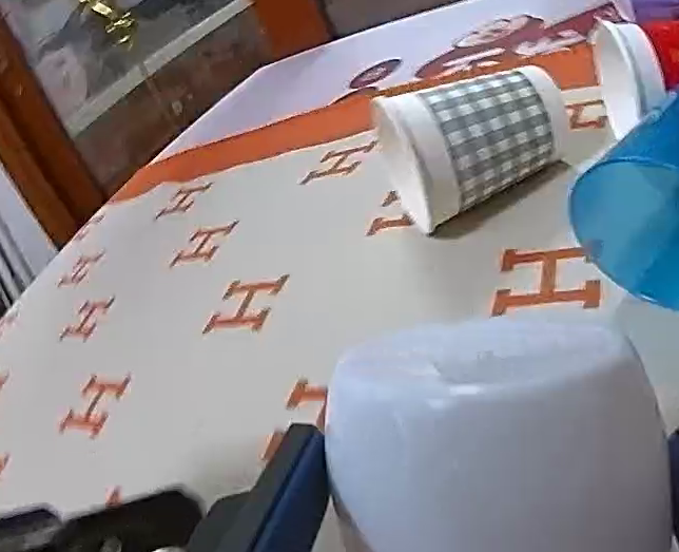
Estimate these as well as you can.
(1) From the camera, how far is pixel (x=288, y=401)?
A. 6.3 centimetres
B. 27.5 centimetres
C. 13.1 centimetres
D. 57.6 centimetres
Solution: B
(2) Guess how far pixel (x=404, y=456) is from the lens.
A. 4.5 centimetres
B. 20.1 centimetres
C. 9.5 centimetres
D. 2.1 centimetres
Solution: C
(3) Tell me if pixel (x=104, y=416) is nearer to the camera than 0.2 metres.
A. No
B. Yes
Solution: A
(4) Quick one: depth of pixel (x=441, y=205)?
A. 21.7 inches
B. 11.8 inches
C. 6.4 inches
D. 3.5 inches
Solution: B
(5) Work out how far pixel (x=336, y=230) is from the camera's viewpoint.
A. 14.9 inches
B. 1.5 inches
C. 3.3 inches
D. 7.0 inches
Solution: A
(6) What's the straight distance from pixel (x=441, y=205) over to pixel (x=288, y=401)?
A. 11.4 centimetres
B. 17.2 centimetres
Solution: A
